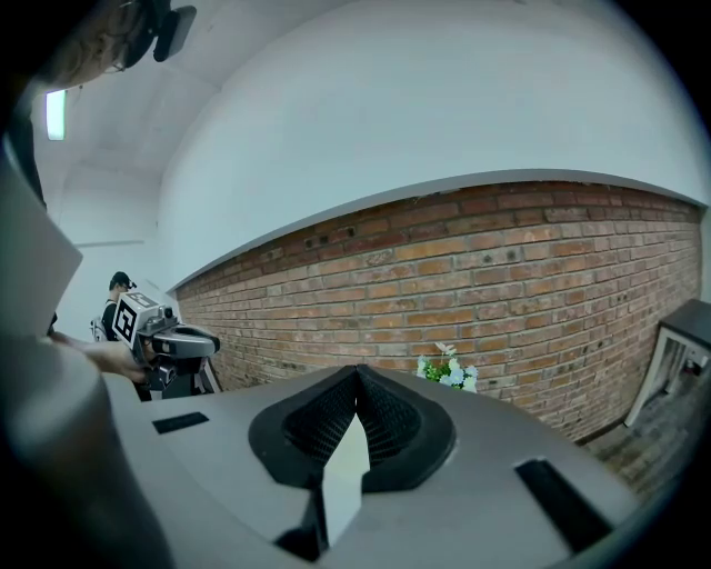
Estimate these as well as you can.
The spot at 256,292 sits 86.4 cm from the camera.
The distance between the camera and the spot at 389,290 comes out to 59.7 cm.
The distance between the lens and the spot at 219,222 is 68.6 cm.
